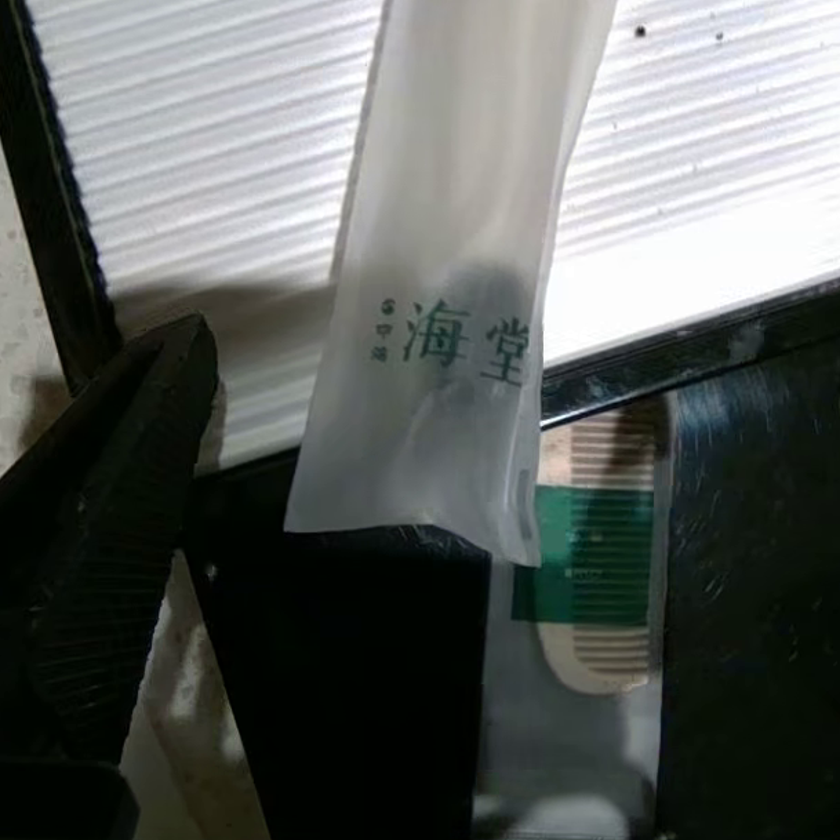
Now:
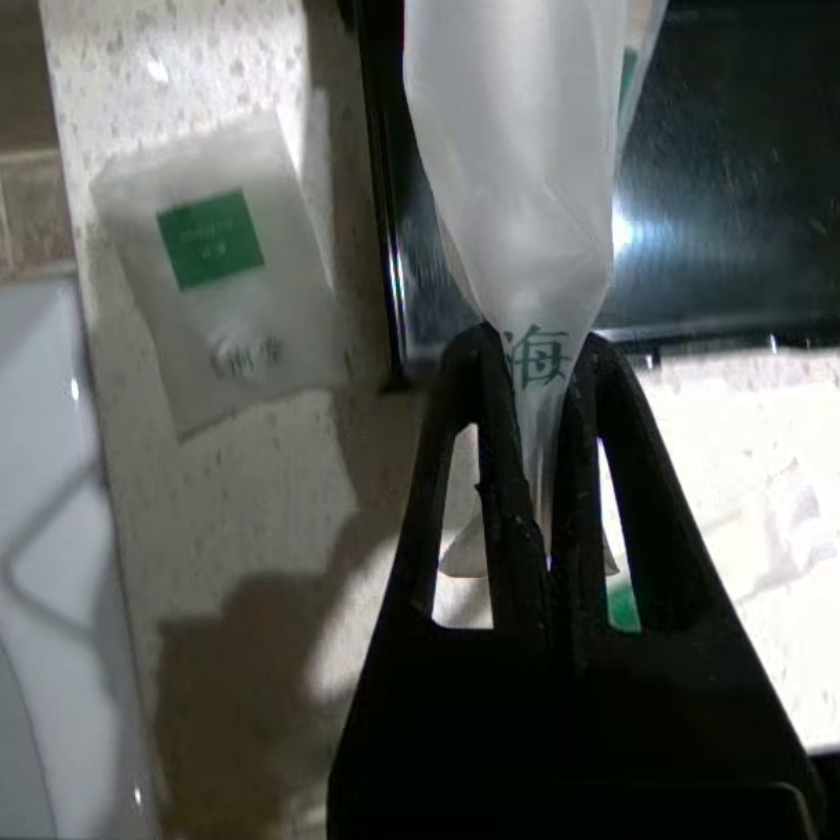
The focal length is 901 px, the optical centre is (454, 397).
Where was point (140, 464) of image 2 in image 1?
out of view
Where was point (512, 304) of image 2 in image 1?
moved
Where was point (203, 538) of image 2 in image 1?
out of view
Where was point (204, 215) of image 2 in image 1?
out of view
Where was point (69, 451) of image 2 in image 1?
out of view
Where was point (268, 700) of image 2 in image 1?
out of view
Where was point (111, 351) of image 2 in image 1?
out of view
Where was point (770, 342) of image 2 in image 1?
out of view
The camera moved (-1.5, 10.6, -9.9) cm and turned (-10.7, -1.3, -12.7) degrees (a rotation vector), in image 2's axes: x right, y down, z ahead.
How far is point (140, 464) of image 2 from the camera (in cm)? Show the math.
In image 1: out of view, so can't triangulate
Depth by eye: about 31.4 cm
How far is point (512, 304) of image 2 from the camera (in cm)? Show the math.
In image 1: it moved, so can't triangulate
Depth by eye: about 11.5 cm
